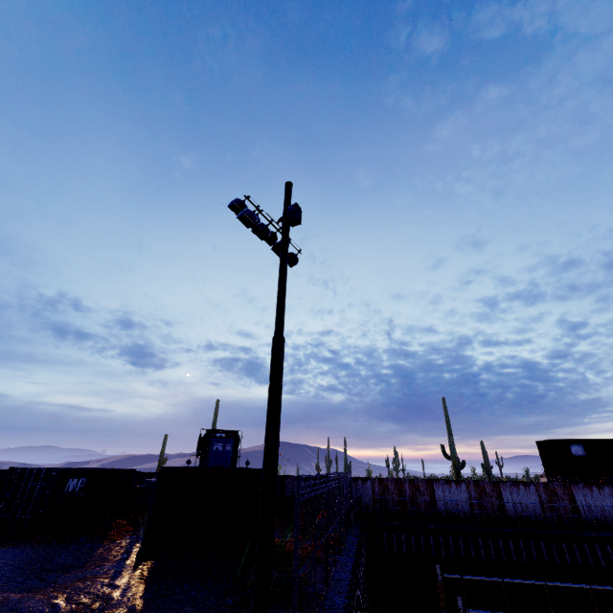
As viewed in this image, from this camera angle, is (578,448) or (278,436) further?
(578,448)

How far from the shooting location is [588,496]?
60.3ft

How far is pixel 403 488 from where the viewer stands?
66.7ft

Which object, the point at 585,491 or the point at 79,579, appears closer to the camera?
the point at 79,579

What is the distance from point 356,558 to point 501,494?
13.7 m

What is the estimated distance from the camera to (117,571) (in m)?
8.98

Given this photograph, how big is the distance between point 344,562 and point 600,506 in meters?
15.8

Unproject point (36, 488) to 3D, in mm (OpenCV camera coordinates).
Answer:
(-12054, 8158, 13703)

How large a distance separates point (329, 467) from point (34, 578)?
76.1 m

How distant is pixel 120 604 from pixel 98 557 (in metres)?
4.70

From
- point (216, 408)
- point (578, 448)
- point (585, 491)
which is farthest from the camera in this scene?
point (216, 408)

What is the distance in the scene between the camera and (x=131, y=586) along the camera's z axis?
7918 mm

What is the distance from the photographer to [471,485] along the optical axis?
19.7 metres

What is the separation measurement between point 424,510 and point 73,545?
1868 cm

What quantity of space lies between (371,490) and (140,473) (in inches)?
697

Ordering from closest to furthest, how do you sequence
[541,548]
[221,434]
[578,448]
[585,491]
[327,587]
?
1. [327,587]
2. [221,434]
3. [541,548]
4. [585,491]
5. [578,448]

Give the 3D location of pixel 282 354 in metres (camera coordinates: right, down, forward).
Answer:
(-0.61, 1.20, 7.62)

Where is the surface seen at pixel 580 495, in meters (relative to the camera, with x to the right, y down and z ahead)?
(16.55, 11.41, 18.48)

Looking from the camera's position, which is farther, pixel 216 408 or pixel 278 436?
pixel 216 408

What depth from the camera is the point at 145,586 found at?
795 centimetres

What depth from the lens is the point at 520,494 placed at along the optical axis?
19.0 meters

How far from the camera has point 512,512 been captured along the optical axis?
1870cm

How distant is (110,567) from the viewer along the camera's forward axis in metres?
9.29
